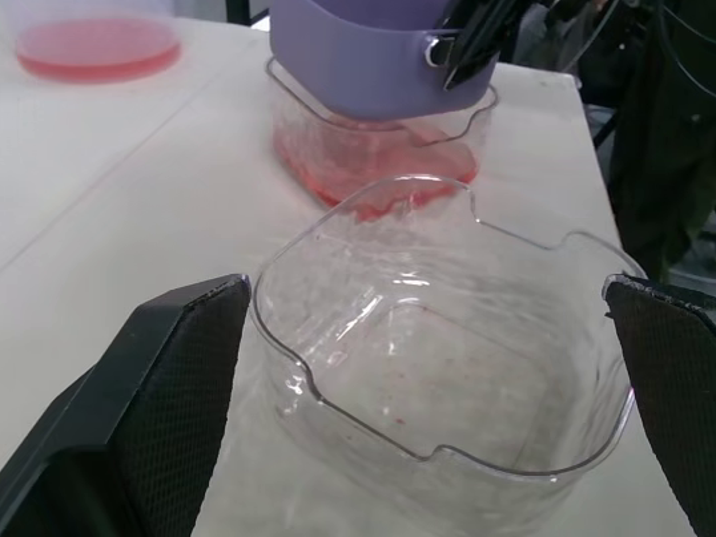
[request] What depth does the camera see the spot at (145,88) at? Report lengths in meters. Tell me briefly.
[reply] 0.522 m from the camera.
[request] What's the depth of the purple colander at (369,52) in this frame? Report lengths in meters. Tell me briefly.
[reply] It's 0.305 m away.
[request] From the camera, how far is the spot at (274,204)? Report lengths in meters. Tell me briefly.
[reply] Estimated at 0.378 m.
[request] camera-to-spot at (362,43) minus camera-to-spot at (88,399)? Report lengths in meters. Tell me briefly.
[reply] 0.239 m farther.
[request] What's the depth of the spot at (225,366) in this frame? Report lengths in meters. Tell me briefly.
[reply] Somewhere near 0.090 m.
